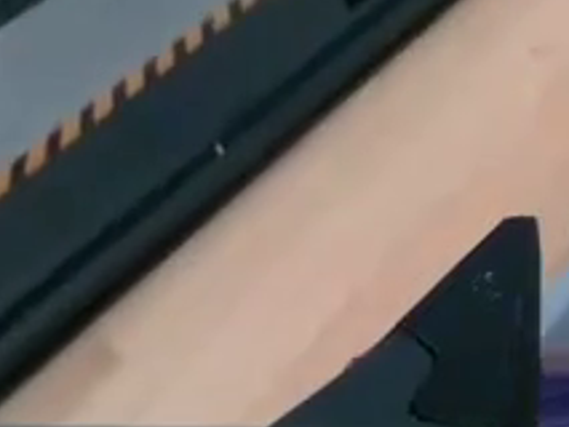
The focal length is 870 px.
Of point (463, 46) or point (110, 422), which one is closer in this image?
point (110, 422)

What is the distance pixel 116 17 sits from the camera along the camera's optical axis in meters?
1.69

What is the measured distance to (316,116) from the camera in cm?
36.1

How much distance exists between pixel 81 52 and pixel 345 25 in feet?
4.45

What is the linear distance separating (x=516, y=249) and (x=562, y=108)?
0.28 metres

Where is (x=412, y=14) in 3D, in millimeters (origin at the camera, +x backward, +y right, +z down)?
(-372, 55, -87)

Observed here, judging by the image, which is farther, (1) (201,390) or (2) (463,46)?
(2) (463,46)

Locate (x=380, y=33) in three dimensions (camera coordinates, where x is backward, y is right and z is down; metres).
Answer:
(-0.365, 0.040, -0.076)

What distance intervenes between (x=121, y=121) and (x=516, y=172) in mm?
1196

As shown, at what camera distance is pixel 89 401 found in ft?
1.04

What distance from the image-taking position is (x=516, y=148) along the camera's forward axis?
1.122ft

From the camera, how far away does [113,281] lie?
330mm

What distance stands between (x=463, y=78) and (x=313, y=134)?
0.224ft

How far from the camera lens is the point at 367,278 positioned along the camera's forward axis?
12.67 inches

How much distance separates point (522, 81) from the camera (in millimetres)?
359

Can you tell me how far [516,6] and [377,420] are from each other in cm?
35.3

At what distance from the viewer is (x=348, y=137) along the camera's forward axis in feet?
1.17

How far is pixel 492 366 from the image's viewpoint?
0.07 m

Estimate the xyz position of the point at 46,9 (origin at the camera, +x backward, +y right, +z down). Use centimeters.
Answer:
(-172.1, -42.6, -38.1)

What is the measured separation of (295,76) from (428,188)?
7.0cm
